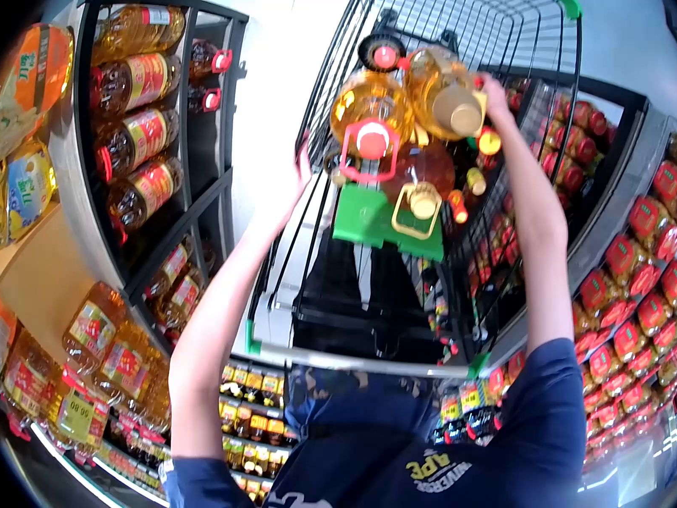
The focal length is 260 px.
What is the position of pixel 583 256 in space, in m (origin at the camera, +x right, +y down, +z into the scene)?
(0.457, 0.005, 0.327)

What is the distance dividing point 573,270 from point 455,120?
36.3 centimetres

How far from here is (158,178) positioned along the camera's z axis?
605 mm

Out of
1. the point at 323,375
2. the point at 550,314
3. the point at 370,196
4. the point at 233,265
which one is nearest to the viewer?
the point at 550,314

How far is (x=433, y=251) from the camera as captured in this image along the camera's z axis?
1.869 ft

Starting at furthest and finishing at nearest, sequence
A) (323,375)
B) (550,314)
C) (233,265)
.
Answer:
(323,375)
(233,265)
(550,314)

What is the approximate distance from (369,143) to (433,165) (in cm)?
19.2

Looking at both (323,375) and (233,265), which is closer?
(233,265)

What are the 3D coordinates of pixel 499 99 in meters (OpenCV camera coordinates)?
(0.301, -0.296, 0.362)

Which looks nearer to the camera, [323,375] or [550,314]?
[550,314]

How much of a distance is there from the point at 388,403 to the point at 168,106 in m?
0.98

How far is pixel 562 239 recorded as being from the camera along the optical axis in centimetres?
23.0

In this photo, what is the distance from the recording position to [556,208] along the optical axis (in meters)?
0.24

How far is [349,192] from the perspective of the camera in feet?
1.97

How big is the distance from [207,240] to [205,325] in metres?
1.14

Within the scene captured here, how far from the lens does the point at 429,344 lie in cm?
66.6

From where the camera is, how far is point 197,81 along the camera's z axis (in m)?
0.71

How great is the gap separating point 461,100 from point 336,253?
1.706 feet

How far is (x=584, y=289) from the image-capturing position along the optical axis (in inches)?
12.51

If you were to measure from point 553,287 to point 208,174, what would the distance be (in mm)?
1200

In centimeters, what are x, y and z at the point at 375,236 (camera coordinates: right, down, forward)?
(8.1, -3.8, 56.1)

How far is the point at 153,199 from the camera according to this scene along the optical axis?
1.994 ft
